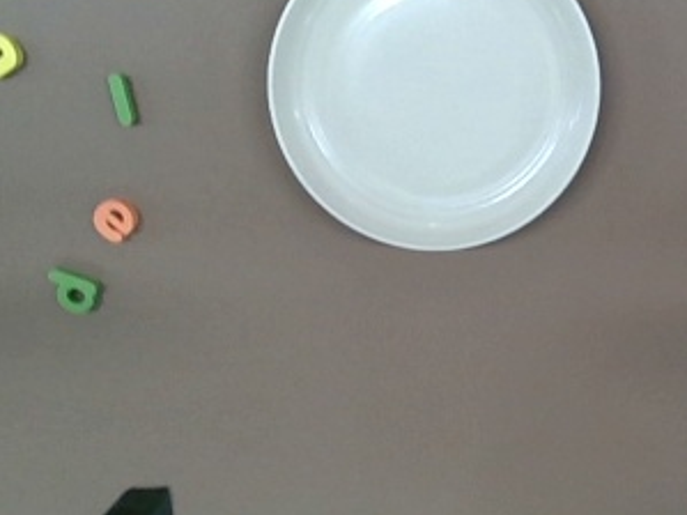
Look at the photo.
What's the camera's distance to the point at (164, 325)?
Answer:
Approx. 625mm
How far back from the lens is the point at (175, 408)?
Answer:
Approx. 641mm
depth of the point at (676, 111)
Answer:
Approx. 525mm
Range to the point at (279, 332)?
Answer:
Approx. 613mm
